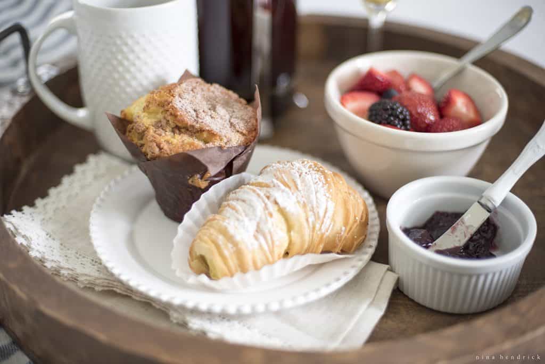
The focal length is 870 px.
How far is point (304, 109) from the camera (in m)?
0.838
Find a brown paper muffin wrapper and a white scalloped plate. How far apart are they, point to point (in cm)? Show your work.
Brown paper muffin wrapper: at (188, 166), depth ~ 61.7 cm
White scalloped plate: at (153, 245), depth ~ 64.3 cm
Gap across the image ~ 6.4 cm
Depth gap = 64.3 - 61.7 = 2.6 cm
Straight-line distance = sqrt(gap across the image**2 + depth gap**2) = sqrt(6.4**2 + 2.6**2) = 6.9 cm
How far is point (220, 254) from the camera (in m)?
0.577
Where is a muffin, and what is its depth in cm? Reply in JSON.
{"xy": [188, 138], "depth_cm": 63.1}
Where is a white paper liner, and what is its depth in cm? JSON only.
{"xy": [240, 278], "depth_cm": 58.1}
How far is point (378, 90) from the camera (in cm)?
72.8
